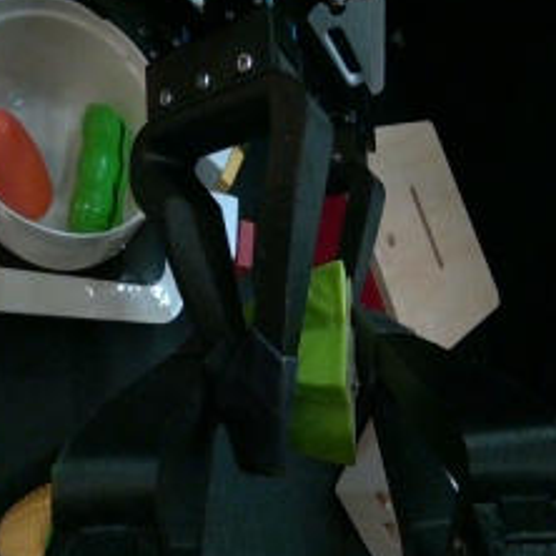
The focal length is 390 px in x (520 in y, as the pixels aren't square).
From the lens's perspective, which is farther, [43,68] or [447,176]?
[447,176]

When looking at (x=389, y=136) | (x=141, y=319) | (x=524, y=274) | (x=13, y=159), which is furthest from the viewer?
(x=524, y=274)

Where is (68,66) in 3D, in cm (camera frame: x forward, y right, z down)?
(24.4, -13.2, -10.0)

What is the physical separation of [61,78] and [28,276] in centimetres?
10.1

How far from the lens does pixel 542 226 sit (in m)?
0.439

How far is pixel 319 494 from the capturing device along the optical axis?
323 mm

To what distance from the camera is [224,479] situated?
28.1cm

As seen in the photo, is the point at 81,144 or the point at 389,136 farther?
the point at 389,136

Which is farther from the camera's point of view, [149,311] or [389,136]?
[389,136]

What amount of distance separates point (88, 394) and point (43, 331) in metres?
0.041

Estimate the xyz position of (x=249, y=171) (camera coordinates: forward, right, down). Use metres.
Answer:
(0.381, -0.028, -0.077)

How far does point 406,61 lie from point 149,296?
0.460 meters

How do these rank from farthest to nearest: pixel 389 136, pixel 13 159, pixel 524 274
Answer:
pixel 524 274, pixel 389 136, pixel 13 159

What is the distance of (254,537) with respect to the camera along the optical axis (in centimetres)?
28.2

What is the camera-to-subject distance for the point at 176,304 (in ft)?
0.853

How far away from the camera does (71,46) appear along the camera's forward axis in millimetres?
236

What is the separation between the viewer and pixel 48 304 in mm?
218

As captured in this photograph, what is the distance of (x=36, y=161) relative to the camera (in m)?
0.220

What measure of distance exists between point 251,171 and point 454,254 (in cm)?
19.0

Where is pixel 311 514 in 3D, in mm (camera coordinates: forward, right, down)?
(314, 27, 142)

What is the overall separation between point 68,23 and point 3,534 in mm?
212

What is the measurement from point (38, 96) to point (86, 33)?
48 mm

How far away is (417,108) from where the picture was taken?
21.40 inches
